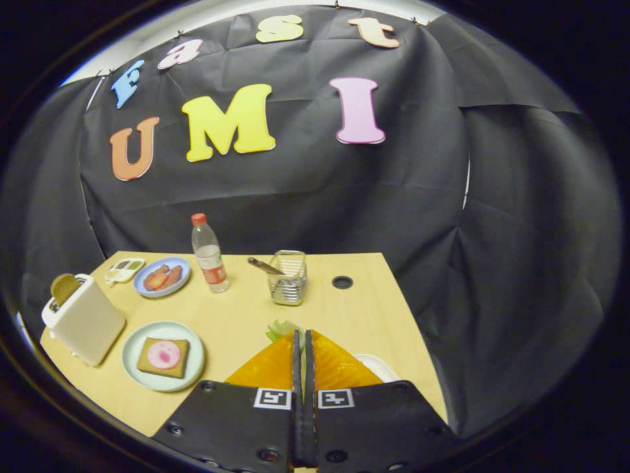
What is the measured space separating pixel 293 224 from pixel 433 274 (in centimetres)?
66.2

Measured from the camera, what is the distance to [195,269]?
61.2 centimetres

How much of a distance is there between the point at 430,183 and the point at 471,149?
25.1 centimetres

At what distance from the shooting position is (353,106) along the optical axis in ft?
1.934

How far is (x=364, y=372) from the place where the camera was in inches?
3.21

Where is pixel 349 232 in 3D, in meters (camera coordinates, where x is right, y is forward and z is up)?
(0.136, 0.827, 0.017)

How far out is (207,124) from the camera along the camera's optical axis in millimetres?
628

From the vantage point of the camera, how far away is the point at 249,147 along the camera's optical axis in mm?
683

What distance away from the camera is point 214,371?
0.927 ft

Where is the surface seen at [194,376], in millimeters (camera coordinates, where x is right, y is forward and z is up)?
(-210, 242, -282)

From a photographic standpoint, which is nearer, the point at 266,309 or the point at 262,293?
the point at 266,309

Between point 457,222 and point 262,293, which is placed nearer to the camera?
point 262,293

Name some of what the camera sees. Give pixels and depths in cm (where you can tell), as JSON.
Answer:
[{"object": "pale green plate", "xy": [134, 374]}, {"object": "wire basket", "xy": [289, 279]}, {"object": "leafy greens", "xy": [279, 328]}, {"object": "wooden table", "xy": [249, 315], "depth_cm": 43.9}, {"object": "water bottle", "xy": [209, 253]}, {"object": "white toaster", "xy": [86, 320]}]

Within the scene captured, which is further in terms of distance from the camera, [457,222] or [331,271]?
[457,222]

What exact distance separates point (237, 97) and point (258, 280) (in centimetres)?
75.1

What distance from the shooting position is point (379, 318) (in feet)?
1.343

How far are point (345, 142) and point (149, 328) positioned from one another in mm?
849

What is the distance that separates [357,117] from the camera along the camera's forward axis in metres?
0.608
